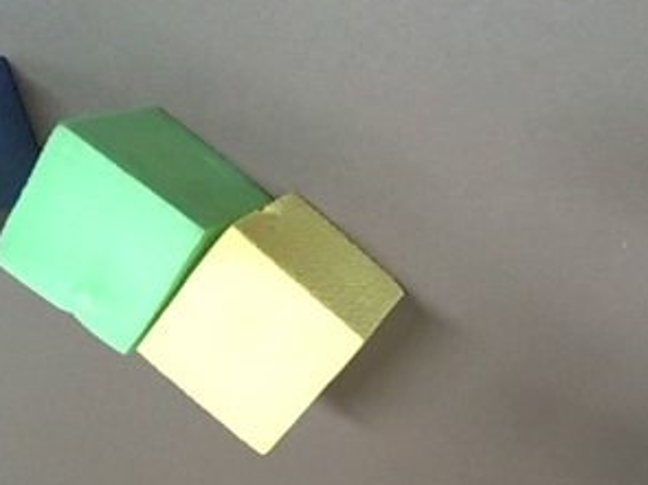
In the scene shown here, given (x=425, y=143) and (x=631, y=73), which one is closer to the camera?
(x=631, y=73)

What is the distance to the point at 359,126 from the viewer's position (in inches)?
12.85

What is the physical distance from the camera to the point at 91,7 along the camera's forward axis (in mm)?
351

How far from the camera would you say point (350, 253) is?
0.33m

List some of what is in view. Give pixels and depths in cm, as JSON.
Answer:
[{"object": "yellow cube", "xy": [271, 323], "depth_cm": 29.3}]

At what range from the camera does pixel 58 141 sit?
300mm

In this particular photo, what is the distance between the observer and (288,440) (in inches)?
14.71

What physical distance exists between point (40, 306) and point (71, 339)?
1.9 cm

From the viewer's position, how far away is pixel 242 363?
0.30 metres

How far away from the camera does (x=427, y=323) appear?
337mm

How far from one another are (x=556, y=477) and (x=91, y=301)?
19.2 centimetres

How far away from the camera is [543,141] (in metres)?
0.30

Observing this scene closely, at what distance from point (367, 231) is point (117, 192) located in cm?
9.3

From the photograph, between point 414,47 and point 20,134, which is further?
point 20,134

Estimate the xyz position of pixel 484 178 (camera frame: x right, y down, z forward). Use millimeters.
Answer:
(60, -24, 315)

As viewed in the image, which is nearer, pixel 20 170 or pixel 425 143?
pixel 425 143

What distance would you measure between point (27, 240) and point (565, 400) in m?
0.21

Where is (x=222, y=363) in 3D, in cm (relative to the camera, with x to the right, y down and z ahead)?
(-3.5, 4.3, 30.3)
